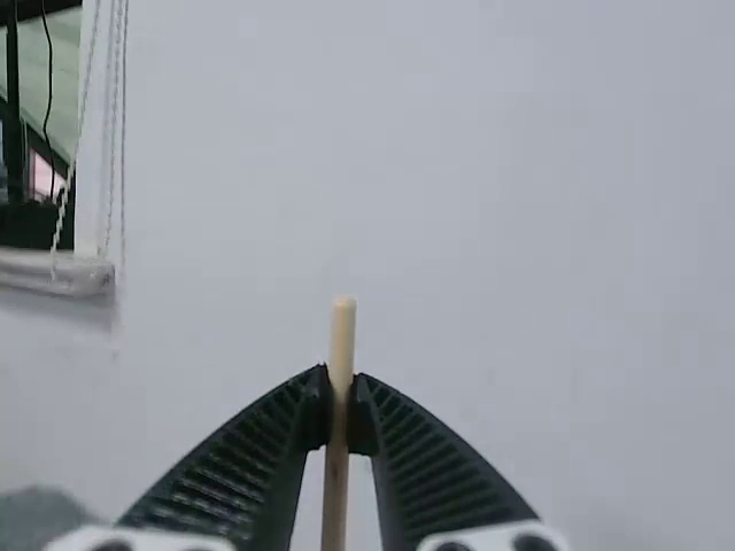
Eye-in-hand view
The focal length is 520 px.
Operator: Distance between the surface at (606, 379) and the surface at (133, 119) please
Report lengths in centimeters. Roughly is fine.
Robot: approximately 42 centimeters
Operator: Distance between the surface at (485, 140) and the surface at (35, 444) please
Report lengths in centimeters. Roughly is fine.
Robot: approximately 55 centimeters
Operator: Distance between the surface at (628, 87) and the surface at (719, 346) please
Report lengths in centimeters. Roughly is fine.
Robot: approximately 14 centimeters
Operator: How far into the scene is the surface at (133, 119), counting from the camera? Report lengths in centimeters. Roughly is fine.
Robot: approximately 44 centimeters
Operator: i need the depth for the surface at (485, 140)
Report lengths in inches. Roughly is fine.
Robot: approximately 12 inches
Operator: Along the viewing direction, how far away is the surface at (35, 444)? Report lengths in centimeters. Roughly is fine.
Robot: approximately 54 centimeters
